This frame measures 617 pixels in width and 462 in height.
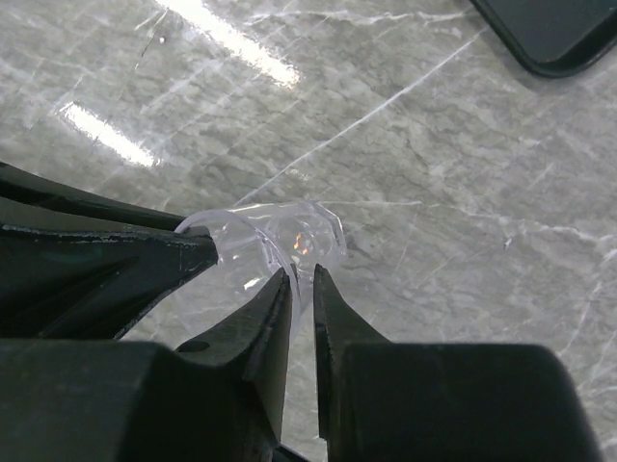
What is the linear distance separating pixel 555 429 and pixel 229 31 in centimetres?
32.7

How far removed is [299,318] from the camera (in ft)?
1.096

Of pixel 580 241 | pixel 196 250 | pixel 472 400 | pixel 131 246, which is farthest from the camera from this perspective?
pixel 580 241

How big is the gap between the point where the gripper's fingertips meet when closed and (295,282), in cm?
18.8

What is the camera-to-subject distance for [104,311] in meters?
0.136

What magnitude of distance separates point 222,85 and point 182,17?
0.059 m

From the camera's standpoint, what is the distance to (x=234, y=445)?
0.208 ft

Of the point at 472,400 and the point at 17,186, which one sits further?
the point at 17,186

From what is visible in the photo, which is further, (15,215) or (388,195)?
(388,195)

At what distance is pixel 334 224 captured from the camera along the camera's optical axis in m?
0.322

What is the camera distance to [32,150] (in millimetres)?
318

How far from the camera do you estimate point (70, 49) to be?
301 mm

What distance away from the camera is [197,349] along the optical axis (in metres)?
0.072

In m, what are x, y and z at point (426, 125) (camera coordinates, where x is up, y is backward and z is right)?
(0.084, -0.304, 0.089)

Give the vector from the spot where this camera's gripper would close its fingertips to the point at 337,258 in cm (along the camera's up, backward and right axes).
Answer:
(-0.7, -17.8, 2.4)

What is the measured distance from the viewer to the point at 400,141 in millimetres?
307

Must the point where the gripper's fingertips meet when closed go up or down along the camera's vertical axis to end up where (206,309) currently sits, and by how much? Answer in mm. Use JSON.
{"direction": "down", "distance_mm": 54}

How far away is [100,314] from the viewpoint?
135mm

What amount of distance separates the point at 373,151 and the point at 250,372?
268 millimetres

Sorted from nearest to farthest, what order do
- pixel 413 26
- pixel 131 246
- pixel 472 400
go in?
pixel 472 400, pixel 131 246, pixel 413 26

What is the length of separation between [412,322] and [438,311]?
25mm

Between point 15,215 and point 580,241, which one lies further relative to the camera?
point 580,241

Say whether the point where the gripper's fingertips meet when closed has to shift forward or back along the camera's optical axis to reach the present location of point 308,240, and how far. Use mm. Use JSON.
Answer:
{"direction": "forward", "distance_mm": 176}

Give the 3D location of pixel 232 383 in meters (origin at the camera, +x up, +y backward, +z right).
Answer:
(-0.021, -0.051, -0.011)

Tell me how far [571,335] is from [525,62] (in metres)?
0.239

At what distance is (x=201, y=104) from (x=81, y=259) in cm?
21.7

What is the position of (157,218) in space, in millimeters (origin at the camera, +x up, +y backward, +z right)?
(4, -150, -63)
